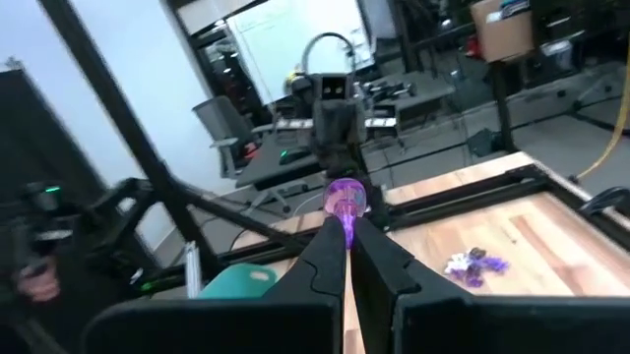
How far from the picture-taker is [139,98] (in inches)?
118.75

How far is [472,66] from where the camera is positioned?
319.4 cm

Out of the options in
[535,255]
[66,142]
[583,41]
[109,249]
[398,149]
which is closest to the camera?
[535,255]

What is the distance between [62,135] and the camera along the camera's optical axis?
2132 mm

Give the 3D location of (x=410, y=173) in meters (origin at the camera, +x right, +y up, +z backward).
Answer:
(0.753, 0.024, -2.671)

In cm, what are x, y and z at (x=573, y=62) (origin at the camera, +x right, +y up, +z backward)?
(216.2, 97.9, -269.9)

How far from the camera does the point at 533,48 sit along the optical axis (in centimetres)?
194.0

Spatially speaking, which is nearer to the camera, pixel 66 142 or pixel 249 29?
pixel 66 142

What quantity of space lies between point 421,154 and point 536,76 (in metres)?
1.45

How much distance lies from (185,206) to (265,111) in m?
2.87

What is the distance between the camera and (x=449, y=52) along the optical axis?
3215mm

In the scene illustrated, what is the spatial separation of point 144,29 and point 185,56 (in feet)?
1.50

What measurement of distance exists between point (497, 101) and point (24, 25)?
335.7 cm

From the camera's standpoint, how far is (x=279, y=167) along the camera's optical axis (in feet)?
3.69

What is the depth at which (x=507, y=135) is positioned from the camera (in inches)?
96.72

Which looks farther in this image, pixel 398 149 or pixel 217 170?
pixel 217 170

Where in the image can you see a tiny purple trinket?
(346, 200)

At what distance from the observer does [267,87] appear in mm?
3116
